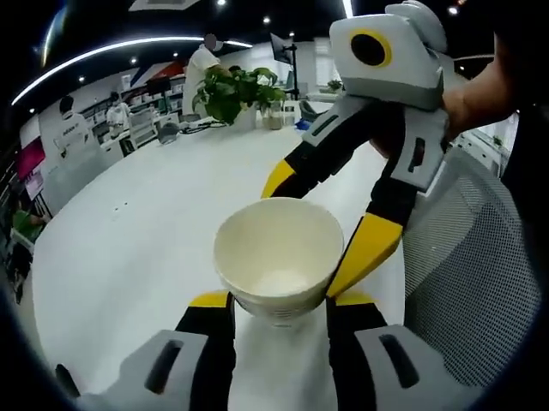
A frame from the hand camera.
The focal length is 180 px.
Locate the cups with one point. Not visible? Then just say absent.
column 279, row 255
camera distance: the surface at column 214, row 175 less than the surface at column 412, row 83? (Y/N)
N.
